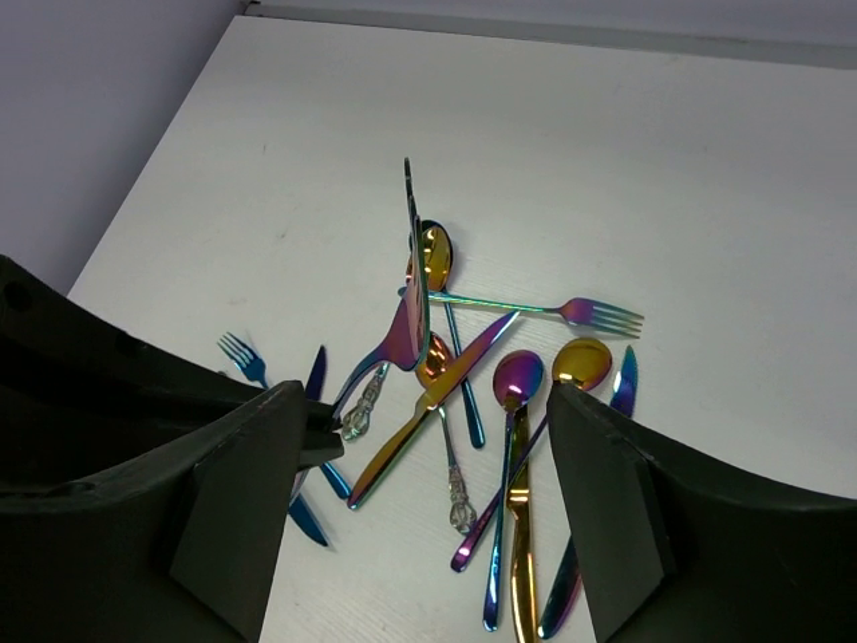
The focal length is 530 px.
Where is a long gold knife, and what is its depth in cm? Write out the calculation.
Position in the image: (457, 371)
Edges: (346, 502), (501, 317)
Size in pixels = √((501 − 346)² + (502 − 317)²) = 241 px
Physical size ≈ 20.2 cm
Depth = focal length × physical size / size in pixels = 530 × 20.2 / 241 = 44.4 cm
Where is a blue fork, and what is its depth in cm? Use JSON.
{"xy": [245, 358], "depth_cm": 53.5}
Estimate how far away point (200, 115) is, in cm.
70.1
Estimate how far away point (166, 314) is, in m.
0.601
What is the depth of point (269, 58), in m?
0.688
